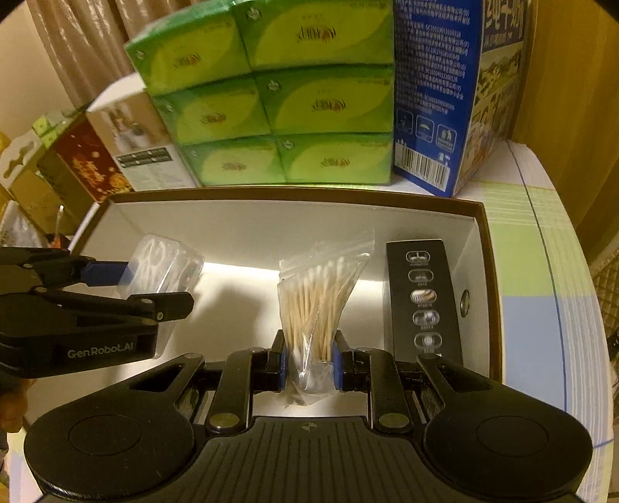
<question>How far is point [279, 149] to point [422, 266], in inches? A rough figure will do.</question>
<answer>Roughly 9 in.</answer>
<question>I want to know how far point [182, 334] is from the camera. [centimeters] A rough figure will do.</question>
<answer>Roughly 28 cm.</answer>
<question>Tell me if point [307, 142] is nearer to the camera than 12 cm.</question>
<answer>No.</answer>
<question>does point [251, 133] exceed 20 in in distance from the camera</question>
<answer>No.</answer>
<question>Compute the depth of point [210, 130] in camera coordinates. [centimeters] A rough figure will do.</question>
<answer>Roughly 30 cm.</answer>
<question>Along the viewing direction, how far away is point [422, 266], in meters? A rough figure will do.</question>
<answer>Roughly 0.19 m.</answer>
